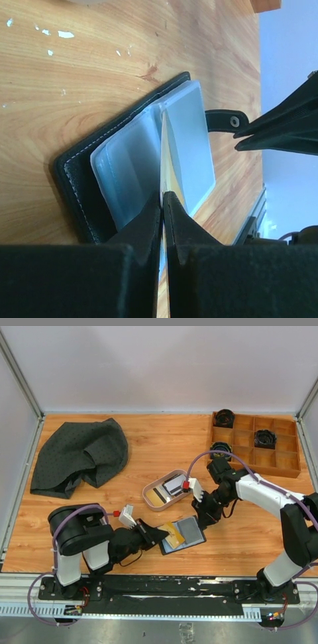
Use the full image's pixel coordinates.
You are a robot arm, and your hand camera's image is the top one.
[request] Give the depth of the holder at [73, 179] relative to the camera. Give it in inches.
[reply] 4.6 inches
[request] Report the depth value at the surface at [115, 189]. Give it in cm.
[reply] 13.2 centimeters
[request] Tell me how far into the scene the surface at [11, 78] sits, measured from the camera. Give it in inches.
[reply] 4.0 inches
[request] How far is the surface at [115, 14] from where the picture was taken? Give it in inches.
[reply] 6.1 inches
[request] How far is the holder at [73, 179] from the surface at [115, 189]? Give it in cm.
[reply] 2.2 centimeters
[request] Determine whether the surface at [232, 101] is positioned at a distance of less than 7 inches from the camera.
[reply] no
